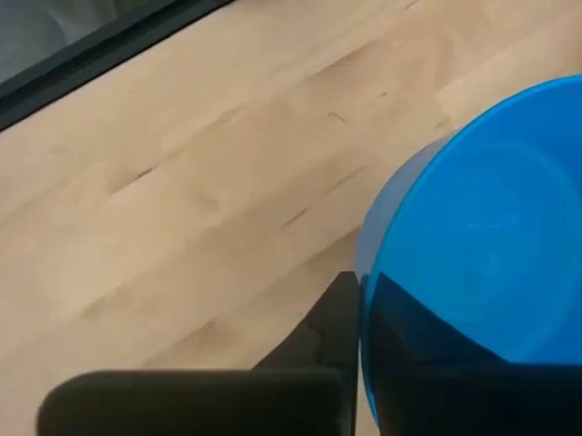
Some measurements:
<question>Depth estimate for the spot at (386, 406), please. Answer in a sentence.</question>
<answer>The depth of the spot at (386, 406) is 7.8 cm.</answer>
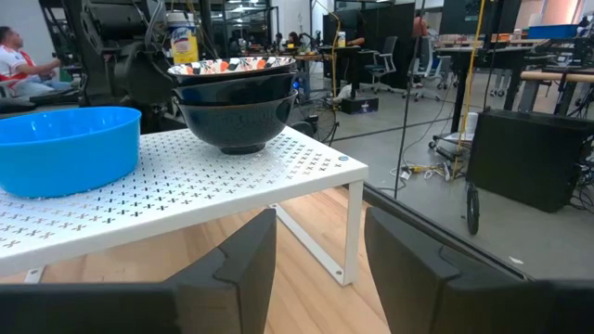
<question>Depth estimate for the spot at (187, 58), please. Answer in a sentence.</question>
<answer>The depth of the spot at (187, 58) is 128.9 cm.</answer>
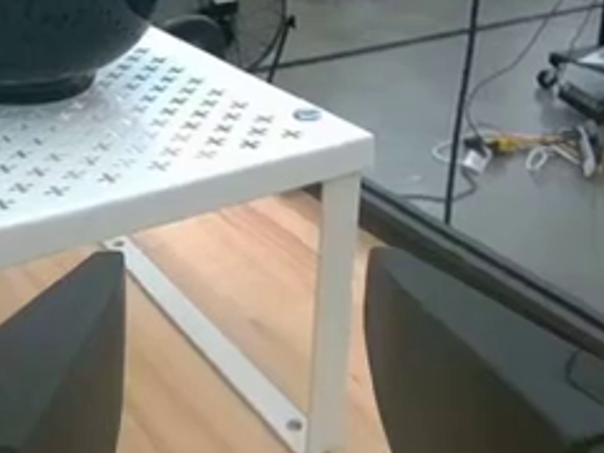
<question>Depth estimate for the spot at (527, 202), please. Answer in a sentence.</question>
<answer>The depth of the spot at (527, 202) is 219.2 cm.</answer>
